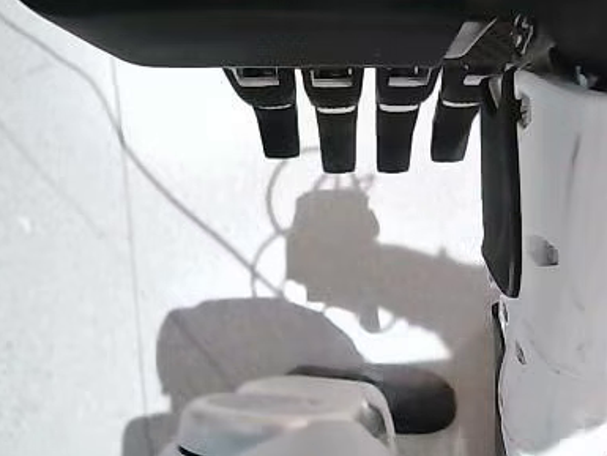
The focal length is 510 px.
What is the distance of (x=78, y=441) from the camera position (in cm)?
52.8

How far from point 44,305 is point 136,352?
0.103 metres

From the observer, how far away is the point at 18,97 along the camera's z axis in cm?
58.2

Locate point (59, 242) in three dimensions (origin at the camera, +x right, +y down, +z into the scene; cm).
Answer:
(-24.3, 1.3, 55.7)

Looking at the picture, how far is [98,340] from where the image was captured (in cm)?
54.0

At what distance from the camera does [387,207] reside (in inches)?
21.27

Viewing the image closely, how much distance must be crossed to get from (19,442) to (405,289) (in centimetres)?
39.6

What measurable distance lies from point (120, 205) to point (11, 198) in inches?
4.35

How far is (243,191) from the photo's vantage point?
552 mm

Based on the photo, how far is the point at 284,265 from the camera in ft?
1.762

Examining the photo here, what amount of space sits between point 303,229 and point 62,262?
0.794ft

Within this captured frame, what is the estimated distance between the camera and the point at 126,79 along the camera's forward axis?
22.64 inches

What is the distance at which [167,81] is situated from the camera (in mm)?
572

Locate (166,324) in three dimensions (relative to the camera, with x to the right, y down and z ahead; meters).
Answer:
(-0.133, 0.094, 0.536)

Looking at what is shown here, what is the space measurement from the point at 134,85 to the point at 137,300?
227mm

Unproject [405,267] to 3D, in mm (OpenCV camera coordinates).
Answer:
(107, 41, 529)

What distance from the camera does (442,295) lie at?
522 millimetres

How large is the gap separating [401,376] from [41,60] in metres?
0.504
